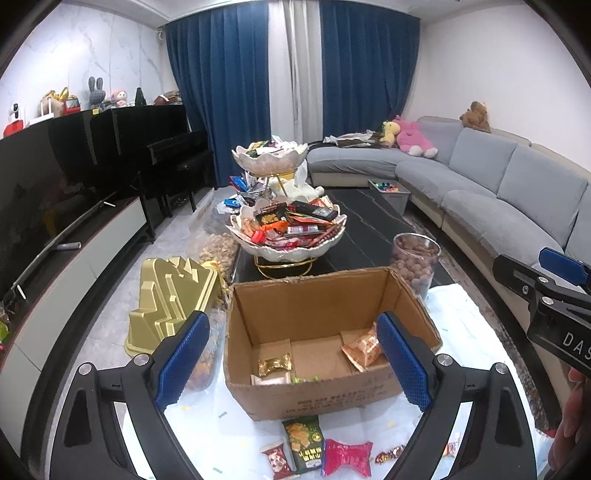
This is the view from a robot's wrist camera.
- How far apart, point to point, are the surface at <236, 290> and the surface at <161, 99>?
Options: 5.2 feet | 8.3 feet
- 8.3 feet
- distance from camera to the surface at <236, 290>?
Options: 1.0 feet | 0.5 feet | 0.2 feet
- 1.0 feet
- what is distance of the surface at <185, 89> to the camera
Options: 4.4 feet | 6.3 feet | 9.0 feet
- 6.3 feet
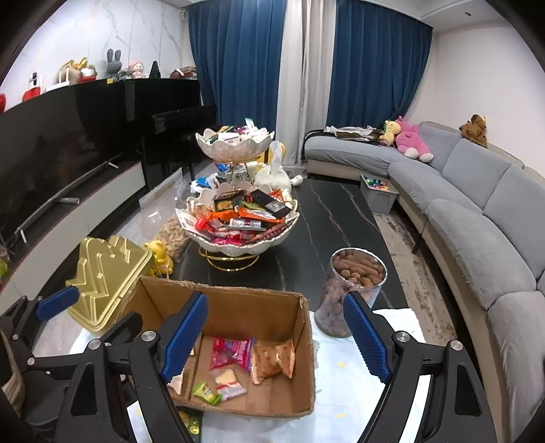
- How far apart, point to point, are the surface at <382, 255> and the surface at <317, 354>?
Options: 1.2 feet | 1.9 feet | 0.7 feet | 3.2 feet
- 1.2 feet
- distance from camera to the surface at <423, 331>?
Options: 4.8 feet | 3.4 feet | 2.4 feet | 1.7 feet
- 2.4 feet
- what is distance of the surface at <113, 185> to the camera
Options: 0.8 feet | 1.7 feet | 0.4 feet | 3.6 feet
- 3.6 feet
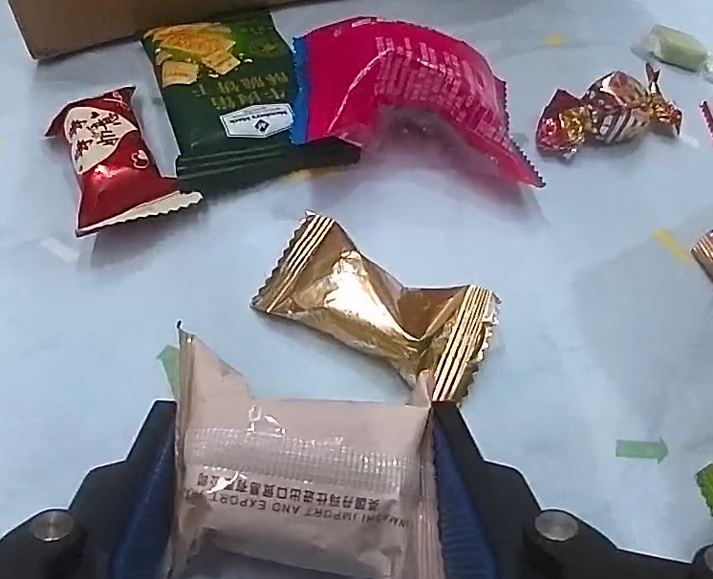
- How far apart, point to point, are the surface at <515, 461> and the surface at <658, 119>?
Options: 0.3 feet | 0.4 feet | 0.6 feet | 0.9 feet
- 0.4 feet
- distance from camera to the surface at <515, 461>?
Options: 0.2 feet | 0.4 feet
- 0.4 feet
- what is distance of the surface at <658, 119> to the camera
Options: 0.6 feet | 0.4 feet
- 0.6 feet
